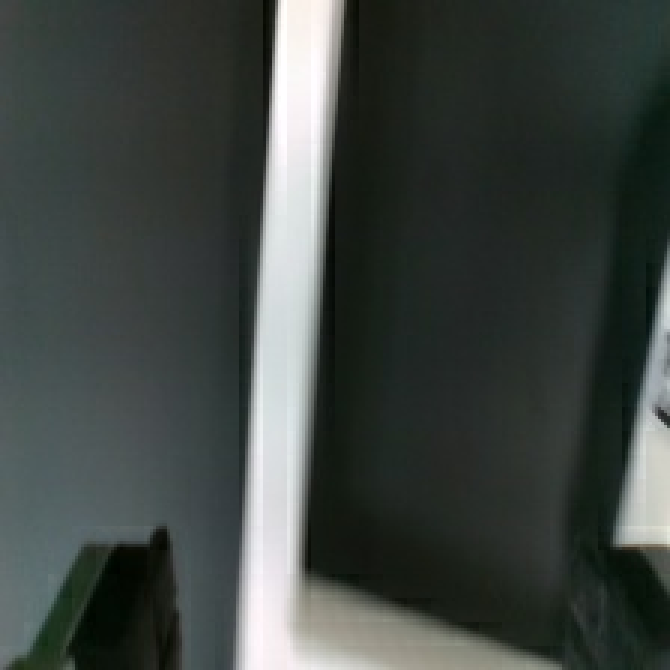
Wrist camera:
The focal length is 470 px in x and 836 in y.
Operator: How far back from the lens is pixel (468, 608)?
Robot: about 22.2 centimetres
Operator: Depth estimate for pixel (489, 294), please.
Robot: about 20.6 centimetres
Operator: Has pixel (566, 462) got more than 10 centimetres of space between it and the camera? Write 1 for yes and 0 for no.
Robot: 1
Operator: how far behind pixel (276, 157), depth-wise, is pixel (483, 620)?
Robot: about 3.2 centimetres
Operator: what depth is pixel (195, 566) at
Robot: about 23.2 centimetres
